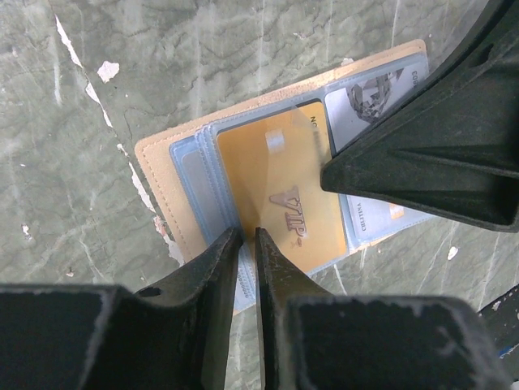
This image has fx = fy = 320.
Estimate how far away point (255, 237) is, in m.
0.147
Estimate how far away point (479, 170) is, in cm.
13.0
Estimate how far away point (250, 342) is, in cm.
18.6
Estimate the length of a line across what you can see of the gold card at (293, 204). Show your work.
Physical span: about 8.7 cm
Edge pixels: (268, 117), (312, 269)
Apparent span = sqrt((312 - 268)^2 + (269 - 117)^2) = 158 px
